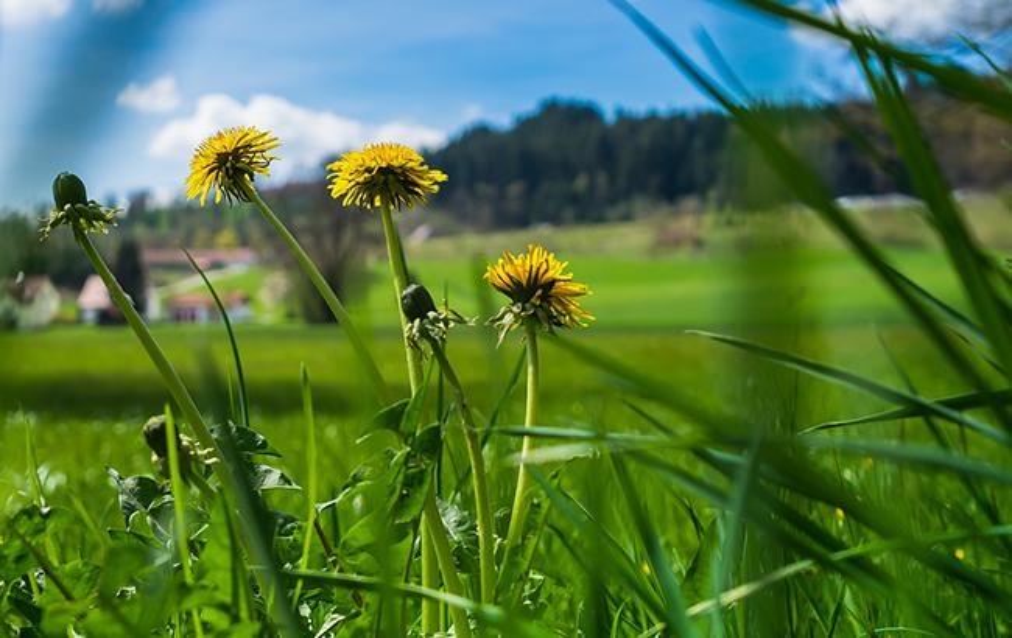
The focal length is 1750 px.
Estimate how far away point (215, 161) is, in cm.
60.1
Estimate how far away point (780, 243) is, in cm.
35.6
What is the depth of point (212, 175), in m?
0.60
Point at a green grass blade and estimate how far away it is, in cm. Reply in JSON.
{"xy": [231, 341], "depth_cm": 61.6}
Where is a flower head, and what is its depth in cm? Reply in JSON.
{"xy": [383, 178], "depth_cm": 59.8}
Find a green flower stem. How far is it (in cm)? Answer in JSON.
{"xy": [414, 386], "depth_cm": 56.5}
